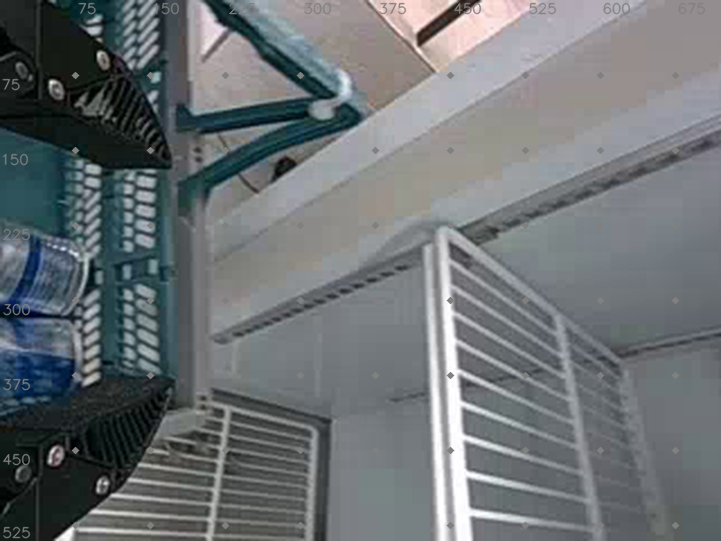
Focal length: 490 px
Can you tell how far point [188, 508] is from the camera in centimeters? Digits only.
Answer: 56.1
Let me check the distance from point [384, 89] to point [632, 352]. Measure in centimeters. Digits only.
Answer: 83.1
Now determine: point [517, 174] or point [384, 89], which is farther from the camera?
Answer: point [384, 89]
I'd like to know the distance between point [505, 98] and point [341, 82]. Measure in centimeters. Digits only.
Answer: 7.9
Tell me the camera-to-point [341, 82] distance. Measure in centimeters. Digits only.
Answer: 19.2
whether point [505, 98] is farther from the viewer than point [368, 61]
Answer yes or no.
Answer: no
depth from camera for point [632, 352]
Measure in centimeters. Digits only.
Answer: 49.1
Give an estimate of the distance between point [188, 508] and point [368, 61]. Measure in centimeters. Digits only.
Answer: 91.4
